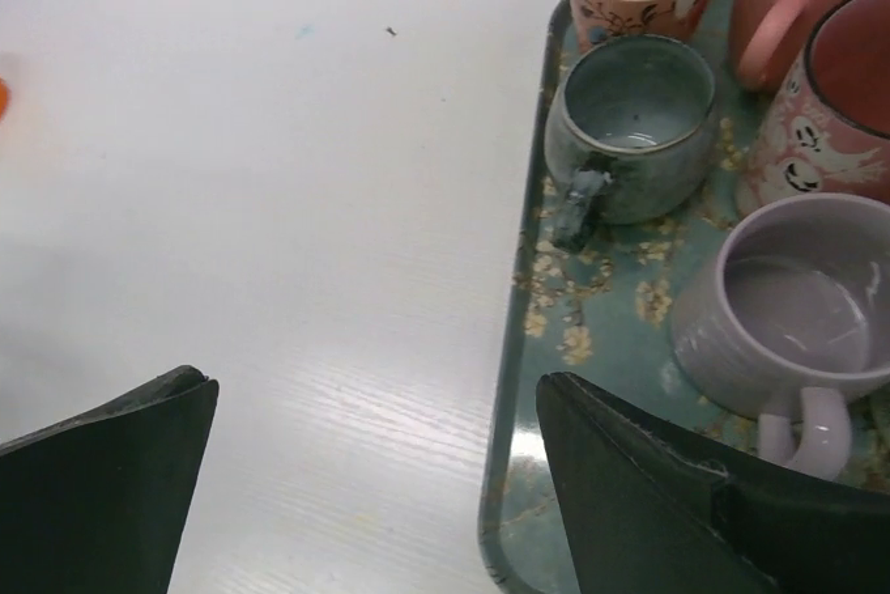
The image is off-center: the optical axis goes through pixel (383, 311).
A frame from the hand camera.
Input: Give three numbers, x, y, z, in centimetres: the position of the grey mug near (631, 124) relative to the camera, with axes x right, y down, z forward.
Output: (15.1, -11.3, 34.1)
